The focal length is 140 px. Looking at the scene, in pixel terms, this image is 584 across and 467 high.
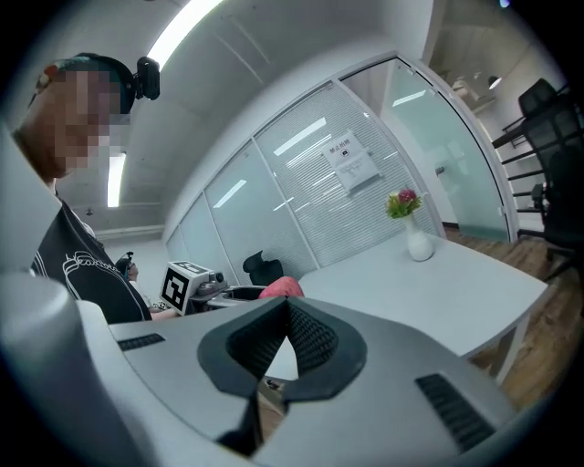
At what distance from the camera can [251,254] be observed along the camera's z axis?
1592 millimetres

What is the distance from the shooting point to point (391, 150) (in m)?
0.90

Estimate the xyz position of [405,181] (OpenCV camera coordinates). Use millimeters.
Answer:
(920, -410, 892)

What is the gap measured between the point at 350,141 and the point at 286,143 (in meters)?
0.62

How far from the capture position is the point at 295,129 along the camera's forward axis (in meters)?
1.22

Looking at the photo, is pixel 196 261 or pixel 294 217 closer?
pixel 294 217

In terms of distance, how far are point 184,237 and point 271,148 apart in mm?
2281

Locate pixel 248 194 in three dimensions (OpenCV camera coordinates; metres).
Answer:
(-0.496, -0.426, 1.520)

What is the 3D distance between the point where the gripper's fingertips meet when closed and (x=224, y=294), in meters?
0.14

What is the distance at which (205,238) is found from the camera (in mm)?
1948

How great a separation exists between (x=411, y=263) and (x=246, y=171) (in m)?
1.69

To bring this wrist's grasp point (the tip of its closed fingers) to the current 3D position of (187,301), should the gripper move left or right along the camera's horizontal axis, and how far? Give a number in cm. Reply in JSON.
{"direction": "left", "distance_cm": 14.3}

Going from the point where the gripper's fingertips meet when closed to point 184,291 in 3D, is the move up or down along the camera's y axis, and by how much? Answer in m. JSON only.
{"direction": "down", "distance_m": 0.034}

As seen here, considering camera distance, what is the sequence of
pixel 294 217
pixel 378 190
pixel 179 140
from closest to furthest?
pixel 378 190 → pixel 294 217 → pixel 179 140

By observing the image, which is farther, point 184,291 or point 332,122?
point 332,122

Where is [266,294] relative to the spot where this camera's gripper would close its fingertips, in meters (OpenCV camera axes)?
(-0.028, 0.035, 0.076)

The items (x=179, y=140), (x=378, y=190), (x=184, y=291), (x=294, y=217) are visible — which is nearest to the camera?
(x=184, y=291)

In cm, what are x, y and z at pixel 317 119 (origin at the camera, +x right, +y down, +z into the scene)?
(24.7, -108.8, 111.5)

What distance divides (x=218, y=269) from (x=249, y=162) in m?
1.56

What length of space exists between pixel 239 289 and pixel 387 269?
2.118 feet

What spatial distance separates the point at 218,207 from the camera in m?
1.75

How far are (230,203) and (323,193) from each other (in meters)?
1.16

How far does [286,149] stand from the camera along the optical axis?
1.27 meters

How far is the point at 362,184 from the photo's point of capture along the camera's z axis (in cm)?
103.9

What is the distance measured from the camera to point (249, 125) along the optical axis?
4.722 feet

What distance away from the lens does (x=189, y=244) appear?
2.20 metres

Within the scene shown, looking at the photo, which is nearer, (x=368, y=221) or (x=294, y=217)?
(x=368, y=221)
